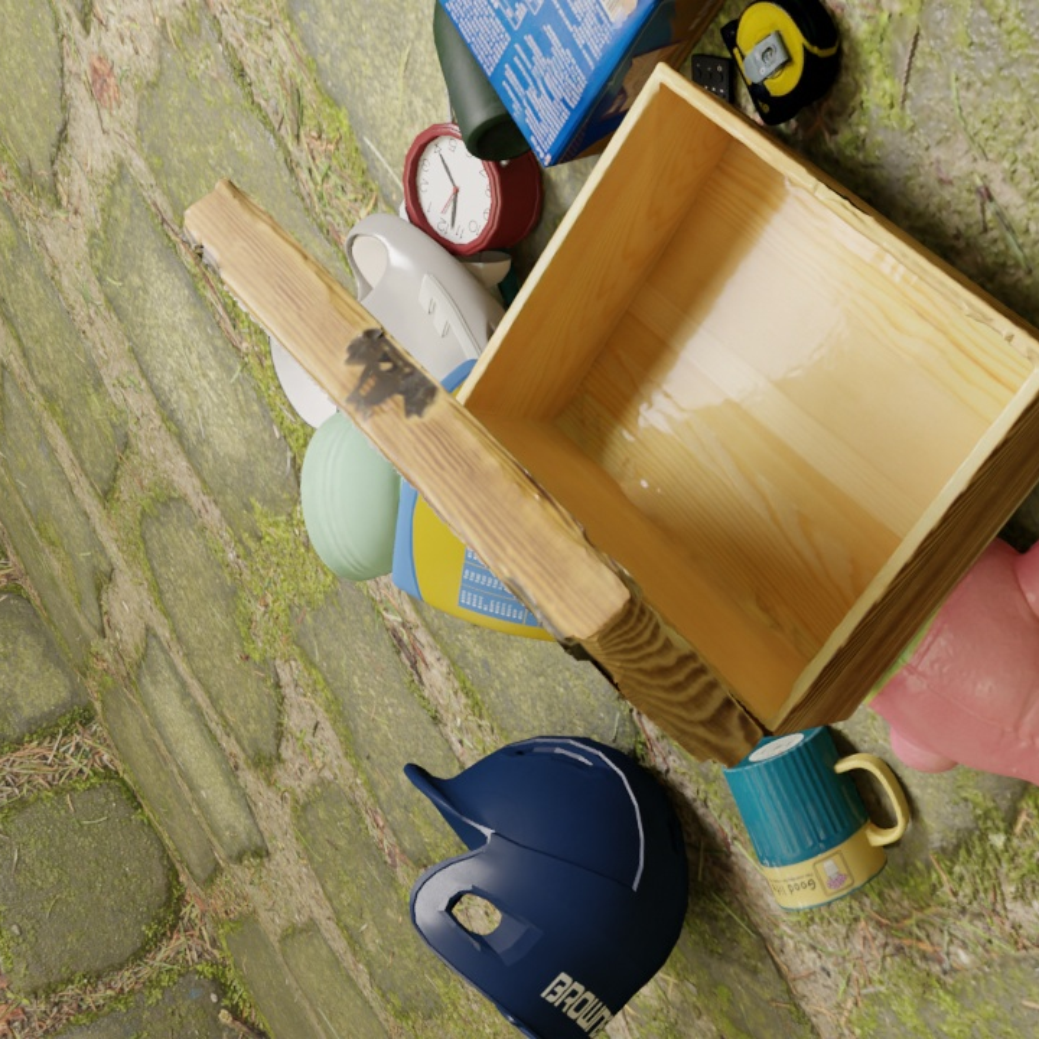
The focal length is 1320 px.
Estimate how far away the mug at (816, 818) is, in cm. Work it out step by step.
Edges: (793, 733), (854, 891)
Physical size ~ 11.7 cm
Apparent size = sqrt((854 - 793)**2 + (891 - 733)**2) = 169 px
Distance from the camera = focal length * physical size / apparent size = 1320 * 11.7 / 169 = 91.4 cm
